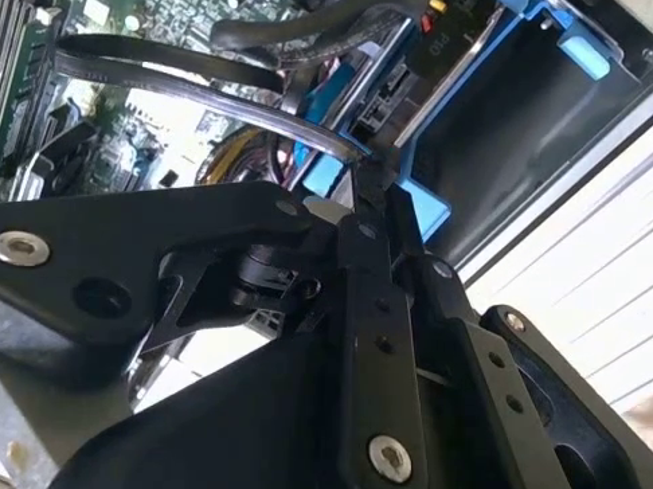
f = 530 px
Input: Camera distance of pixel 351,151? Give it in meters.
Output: 0.152 meters
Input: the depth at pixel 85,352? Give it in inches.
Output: 2.6 inches
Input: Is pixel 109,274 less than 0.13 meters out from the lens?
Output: yes
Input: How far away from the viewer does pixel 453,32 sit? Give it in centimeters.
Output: 15.0 centimeters
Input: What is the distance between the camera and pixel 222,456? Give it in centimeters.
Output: 6.4 centimeters
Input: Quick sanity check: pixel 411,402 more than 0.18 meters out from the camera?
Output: no
